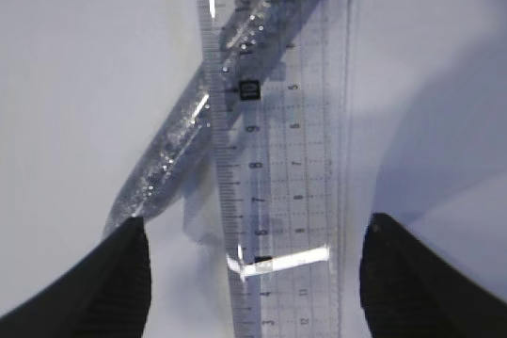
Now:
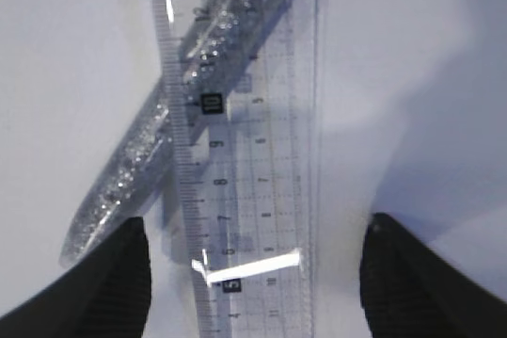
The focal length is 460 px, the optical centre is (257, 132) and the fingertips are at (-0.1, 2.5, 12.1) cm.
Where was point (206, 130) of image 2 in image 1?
[243, 115]
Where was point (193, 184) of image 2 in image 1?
[229, 166]
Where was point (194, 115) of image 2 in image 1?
[232, 101]
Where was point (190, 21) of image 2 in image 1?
[231, 11]
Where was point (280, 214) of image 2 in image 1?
[311, 197]
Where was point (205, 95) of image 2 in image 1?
[243, 82]
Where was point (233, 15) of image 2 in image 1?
[272, 5]
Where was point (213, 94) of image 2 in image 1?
[250, 81]
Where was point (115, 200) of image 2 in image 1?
[155, 182]
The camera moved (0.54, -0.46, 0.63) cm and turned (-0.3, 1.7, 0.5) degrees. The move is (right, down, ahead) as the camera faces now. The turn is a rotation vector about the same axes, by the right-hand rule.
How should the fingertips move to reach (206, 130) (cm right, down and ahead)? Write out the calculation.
In image 1: (243, 115)
Lens distortion: small
Without the rotation = (243, 115) rotated by (0.3, -1.7, -0.5) degrees = (229, 113)
Shift in x = 229 - 206 = 23 px
Pixels from centre = 229 - 257 = -28 px
Depth = (focal length · move right - pixels from centre · move ahead) / shift = (460 · 0.54 - (-28) · 0.63) / 23 = (248.4 - (-17.64)) / 23 = 266.04 / 23 = 11.6 cm
Right of the camera = (x - centre x) · depth / focal length = (206 - 257) · 11.6 / 460 = -1.3 cm
Down from the camera = (y - centre y) · depth / focal length = (130 - 132) · 11.6 / 460 = -0.1 cm
Offset = (right, down, depth) - fingertips = (-1.3, -0.1, 11.6) - (-0.1, 2.5, 12.1) = (-1.2, -2.6, -0.5) cm
Would the fingertips close on that exact spot? no
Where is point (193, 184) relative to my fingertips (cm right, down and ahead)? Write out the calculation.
In image 1: (229, 166)
Lens distortion: small
Without the rotation = (229, 166) rotated by (0.3, -1.7, -0.5) degrees = (216, 164)
Shift in x = 216 - 193 = 23 px
Pixels from centre = 216 - 257 = -41 px
Depth = (focal length · move right - pixels from centre · move ahead) / shift = (460 · 0.54 - (-41) · 0.63) / 23 = (248.4 - (-25.83)) / 23 = 274.23 / 23 = 11.9 cm
Right of the camera = (x - centre x) · depth / focal length = (193 - 257) · 11.9 / 460 = -1.7 cm
Down from the camera = (y - centre y) · depth / focal length = (184 - 132) · 11.9 / 460 = 1.3 cm
Offset = (right, down, depth) - fingertips = (-1.7, 1.3, 11.9) - (-0.1, 2.5, 12.1) = (-1.6, -1.2, -0.2) cm
Would the fingertips close on that exact spot? maybe
